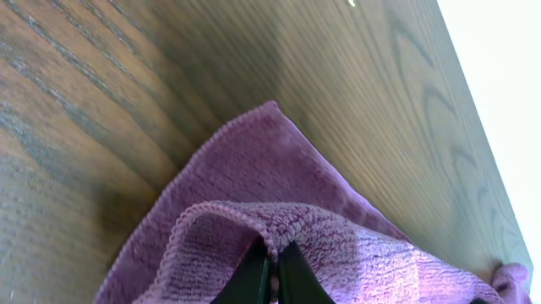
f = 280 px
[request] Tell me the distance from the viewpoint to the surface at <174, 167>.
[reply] 13.4 centimeters
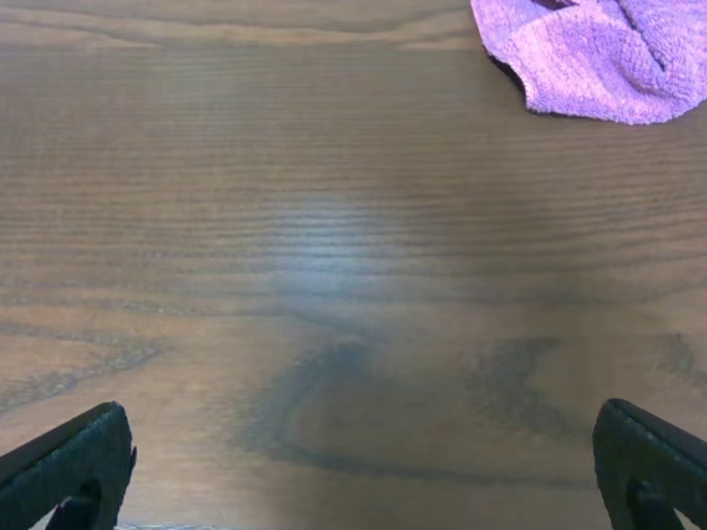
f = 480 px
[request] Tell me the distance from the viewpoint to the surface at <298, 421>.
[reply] 18.3 centimeters
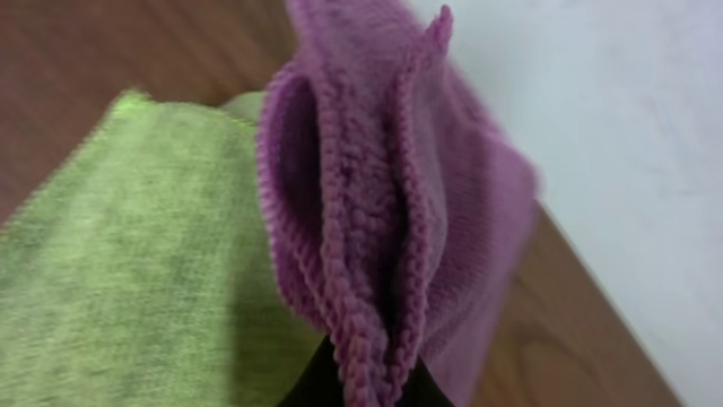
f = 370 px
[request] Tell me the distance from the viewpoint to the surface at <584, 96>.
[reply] 27.9 centimeters
